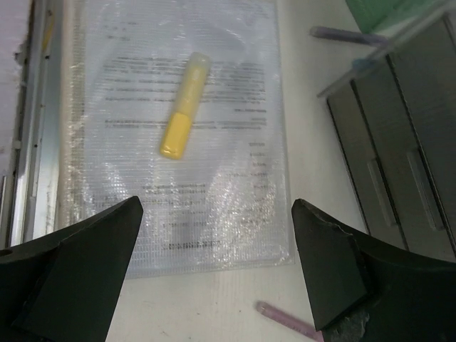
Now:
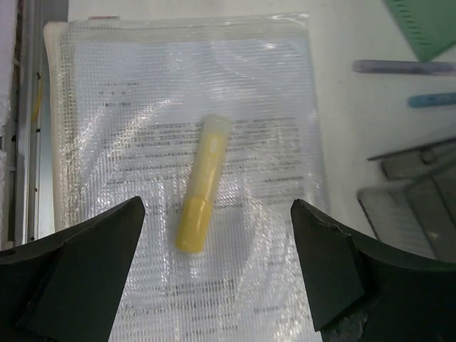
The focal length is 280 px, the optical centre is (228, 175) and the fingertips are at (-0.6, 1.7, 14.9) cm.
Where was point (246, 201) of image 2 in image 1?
[219, 124]
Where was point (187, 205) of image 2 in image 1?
[171, 119]
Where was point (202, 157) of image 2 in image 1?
[186, 84]
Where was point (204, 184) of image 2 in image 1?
[187, 104]
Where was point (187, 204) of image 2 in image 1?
[171, 118]
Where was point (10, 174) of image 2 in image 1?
[21, 89]
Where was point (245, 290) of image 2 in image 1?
[214, 193]
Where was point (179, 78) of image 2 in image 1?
[171, 23]
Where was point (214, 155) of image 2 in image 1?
[196, 83]
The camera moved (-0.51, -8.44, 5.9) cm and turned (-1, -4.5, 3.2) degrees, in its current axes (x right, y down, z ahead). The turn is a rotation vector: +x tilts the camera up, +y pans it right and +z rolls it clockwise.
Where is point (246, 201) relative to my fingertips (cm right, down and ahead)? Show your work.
Match in image 1: (219, 124)
Lens distortion: small
Corrected for the turn = (219, 124) rotated by (1, 4.5, -3.2) degrees = (238, 119)
Parallax in y = 119 − 201 = -82 px
Pixels from centre = 119 − 175 = -56 px
Depth = (focal length × move down − pixels from centre × move ahead) ÷ parallax = (280 × (-8.44) − (-56) × 5.9) ÷ (-82) = (-2363.2 − (-330.4)) ÷ (-82) = -2032.8 ÷ (-82) = 24.8 cm
Right of the camera = (x − centre x) × depth ÷ focal length = (246 − 228) × 24.8 ÷ 280 = 1.6 cm
Down from the camera = (y − centre y) × depth ÷ focal length = (201 − 175) × 24.8 ÷ 280 = 2.3 cm
Offset = (right, down, depth) − fingertips = (1.6, 2.3, 24.8) − (-0.6, 1.7, 14.9) = (2.2, 0.6, 9.9) cm
Between the fingers? no
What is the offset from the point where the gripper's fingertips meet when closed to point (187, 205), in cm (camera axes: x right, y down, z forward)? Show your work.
Match in image 1: (171, 119)
Lens distortion: small
Corrected for the turn = (171, 119) rotated by (1, 4.5, -3.2) degrees = (190, 117)
Parallax in y = 117 − 205 = -88 px
Pixels from centre = 117 − 175 = -58 px
Depth = (focal length × move down − pixels from centre × move ahead) ÷ parallax = (280 × (-8.44) − (-58) × 5.9) ÷ (-88) = (-2363.2 − (-342.2)) ÷ (-88) = -2021 ÷ (-88) = 23.0 cm
Right of the camera = (x − centre x) × depth ÷ focal length = (187 − 228) × 23.0 ÷ 280 = -3.4 cm
Down from the camera = (y − centre y) × depth ÷ focal length = (205 − 175) × 23.0 ÷ 280 = 2.5 cm
Offset = (right, down, depth) − fingertips = (-3.4, 2.5, 23.0) − (-0.6, 1.7, 14.9) = (-2.8, 0.8, 8.1) cm
Between the fingers? no
